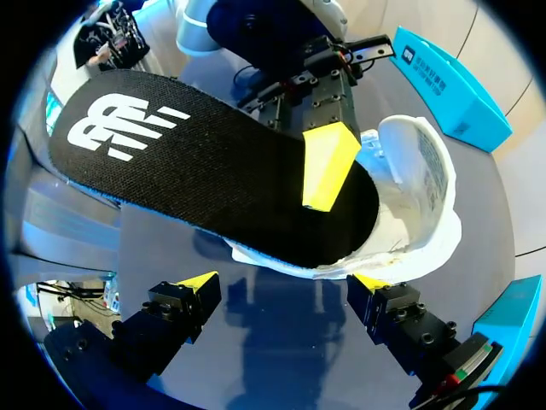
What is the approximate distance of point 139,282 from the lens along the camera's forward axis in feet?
0.604

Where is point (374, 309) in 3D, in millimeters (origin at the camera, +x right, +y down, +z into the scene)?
(45, 50, 72)

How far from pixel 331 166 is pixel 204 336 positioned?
232mm

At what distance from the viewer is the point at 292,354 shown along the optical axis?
0.528 feet

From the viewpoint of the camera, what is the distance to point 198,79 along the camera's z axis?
313mm

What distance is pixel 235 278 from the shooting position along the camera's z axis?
19.0 cm

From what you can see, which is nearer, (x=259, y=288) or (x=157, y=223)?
(x=259, y=288)

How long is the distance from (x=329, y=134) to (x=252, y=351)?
228 millimetres

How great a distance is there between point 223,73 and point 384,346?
0.585 metres

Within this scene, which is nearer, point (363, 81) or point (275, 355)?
point (275, 355)

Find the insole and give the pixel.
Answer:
[206, 171]

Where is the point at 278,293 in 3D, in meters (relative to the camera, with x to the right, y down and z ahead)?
(-0.007, 0.092, 0.184)

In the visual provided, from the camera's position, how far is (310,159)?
3.09 inches

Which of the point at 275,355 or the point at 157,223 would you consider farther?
the point at 157,223

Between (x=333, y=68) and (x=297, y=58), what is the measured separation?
0.088ft

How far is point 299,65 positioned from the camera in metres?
0.093

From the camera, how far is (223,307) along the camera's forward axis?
0.179m

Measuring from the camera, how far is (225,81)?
0.979 ft
